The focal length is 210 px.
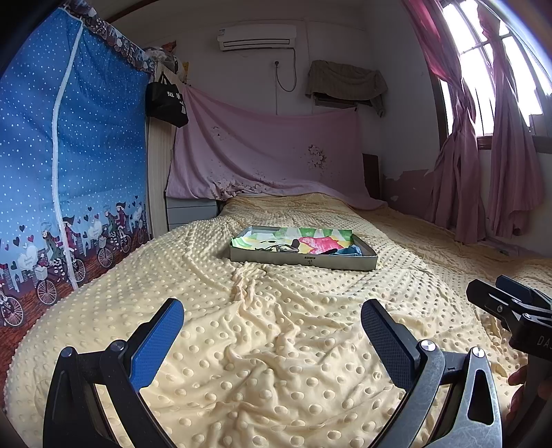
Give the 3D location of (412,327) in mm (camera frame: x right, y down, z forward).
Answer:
(199, 125, 236)

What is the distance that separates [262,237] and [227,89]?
184.1cm

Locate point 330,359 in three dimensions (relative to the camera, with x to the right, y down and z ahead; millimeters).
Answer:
(62, 127, 196)

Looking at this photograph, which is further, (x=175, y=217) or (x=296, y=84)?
(x=296, y=84)

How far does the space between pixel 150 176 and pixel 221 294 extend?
1334 mm

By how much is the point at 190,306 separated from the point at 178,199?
1.42 m

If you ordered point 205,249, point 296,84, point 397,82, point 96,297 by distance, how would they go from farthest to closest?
point 296,84 > point 397,82 > point 205,249 > point 96,297

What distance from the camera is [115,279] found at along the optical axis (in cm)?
33.8

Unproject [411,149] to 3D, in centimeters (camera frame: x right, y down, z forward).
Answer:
(112.8, -74.4, 134.6)

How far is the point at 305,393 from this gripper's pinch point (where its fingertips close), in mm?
116

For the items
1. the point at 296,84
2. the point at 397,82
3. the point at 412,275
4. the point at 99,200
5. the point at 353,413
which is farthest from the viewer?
the point at 296,84

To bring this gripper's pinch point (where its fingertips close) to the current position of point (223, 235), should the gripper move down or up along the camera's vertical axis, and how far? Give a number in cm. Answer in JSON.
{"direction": "up", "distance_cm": 4.8}

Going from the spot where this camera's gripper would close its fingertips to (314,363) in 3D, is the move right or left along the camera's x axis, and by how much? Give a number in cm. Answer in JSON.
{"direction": "right", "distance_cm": 4.4}

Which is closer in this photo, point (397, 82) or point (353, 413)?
point (353, 413)

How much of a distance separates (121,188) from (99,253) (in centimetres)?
36.2

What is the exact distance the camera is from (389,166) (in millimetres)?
1731

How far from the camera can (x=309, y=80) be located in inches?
63.01

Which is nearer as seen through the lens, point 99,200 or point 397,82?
point 99,200

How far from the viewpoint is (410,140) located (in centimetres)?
133.3

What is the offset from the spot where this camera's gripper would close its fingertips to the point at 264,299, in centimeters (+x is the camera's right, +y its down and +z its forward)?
(-1.2, 5.7, 19.2)

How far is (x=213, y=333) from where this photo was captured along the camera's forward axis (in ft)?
0.79

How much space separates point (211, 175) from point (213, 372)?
1548 mm

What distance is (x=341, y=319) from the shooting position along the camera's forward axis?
0.912 feet

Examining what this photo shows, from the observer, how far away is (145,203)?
3.735 feet

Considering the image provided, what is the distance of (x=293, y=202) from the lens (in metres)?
1.49

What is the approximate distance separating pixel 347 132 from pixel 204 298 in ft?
6.72

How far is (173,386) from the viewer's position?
0.16 meters
